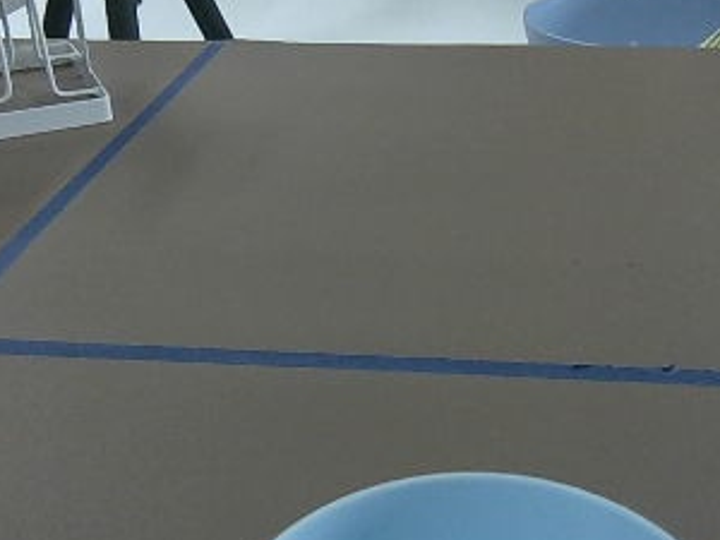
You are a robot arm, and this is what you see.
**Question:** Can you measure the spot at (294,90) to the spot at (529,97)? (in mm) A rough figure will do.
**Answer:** 139 millimeters

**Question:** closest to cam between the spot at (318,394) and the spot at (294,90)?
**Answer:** the spot at (318,394)

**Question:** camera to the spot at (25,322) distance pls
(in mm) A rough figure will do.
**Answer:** 424 millimeters

